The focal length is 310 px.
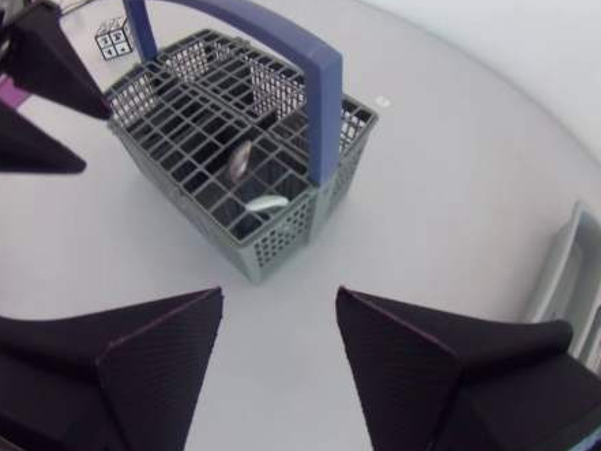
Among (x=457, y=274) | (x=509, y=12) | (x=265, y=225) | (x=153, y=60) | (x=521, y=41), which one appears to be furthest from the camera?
(x=521, y=41)

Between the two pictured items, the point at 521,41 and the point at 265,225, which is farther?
the point at 521,41

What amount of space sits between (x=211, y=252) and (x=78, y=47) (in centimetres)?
61.3

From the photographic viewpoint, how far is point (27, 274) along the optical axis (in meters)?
0.271

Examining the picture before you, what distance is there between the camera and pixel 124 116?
22.6 cm

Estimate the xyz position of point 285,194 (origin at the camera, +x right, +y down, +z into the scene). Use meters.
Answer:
(-0.010, -0.021, 0.203)

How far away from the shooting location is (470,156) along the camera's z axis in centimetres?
36.4

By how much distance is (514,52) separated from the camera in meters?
0.405

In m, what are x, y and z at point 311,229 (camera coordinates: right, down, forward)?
(0.009, 0.003, 0.261)

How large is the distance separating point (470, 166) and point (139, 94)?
388 millimetres

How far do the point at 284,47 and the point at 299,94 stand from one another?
0.117 m

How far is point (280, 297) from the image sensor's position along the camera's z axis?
284 mm

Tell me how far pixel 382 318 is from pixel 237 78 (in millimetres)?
226

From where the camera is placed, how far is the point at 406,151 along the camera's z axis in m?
0.360

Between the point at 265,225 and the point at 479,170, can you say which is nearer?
the point at 265,225

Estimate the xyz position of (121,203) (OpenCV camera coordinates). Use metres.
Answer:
(-0.207, -0.024, 0.317)

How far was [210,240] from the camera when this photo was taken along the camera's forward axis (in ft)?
0.948

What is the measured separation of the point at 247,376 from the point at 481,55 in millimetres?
649

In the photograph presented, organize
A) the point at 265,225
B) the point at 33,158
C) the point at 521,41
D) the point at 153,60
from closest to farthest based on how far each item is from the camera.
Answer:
the point at 33,158
the point at 265,225
the point at 153,60
the point at 521,41

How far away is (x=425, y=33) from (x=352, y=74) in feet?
0.794

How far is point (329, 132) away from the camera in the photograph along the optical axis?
0.159m

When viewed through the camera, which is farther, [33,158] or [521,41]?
[521,41]

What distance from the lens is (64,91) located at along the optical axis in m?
0.130
